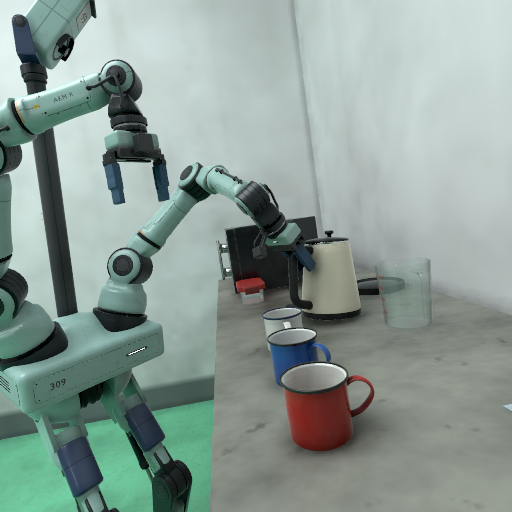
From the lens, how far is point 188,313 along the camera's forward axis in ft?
7.466

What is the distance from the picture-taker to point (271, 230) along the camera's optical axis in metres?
0.858

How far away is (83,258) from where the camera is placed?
2187 millimetres

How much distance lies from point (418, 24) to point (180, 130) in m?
1.467

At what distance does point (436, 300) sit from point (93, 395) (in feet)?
3.238

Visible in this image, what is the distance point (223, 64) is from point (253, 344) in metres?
1.883

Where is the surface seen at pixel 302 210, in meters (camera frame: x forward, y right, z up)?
(2.291, 0.290, 0.284)

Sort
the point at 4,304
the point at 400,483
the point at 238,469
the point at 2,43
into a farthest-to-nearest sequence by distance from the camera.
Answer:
the point at 2,43 > the point at 4,304 > the point at 238,469 > the point at 400,483

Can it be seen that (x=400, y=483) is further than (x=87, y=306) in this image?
No

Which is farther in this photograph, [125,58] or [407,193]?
[125,58]

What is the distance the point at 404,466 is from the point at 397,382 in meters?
0.198

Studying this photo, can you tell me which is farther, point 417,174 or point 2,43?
point 2,43

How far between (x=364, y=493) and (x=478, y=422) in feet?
0.624

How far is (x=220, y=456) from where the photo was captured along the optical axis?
0.464 m

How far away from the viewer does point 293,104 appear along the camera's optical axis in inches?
87.84

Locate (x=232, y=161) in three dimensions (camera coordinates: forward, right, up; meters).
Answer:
(2.224, -0.142, 0.573)

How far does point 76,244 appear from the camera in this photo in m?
2.177

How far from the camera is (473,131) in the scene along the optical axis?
88.1 centimetres

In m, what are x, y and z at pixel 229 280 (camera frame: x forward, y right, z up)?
(1.894, -0.137, -0.126)

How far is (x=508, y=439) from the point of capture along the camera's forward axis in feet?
1.371

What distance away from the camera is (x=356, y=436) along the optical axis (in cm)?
46.4

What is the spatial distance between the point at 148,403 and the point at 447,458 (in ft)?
7.238

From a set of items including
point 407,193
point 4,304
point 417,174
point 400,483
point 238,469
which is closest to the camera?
point 400,483
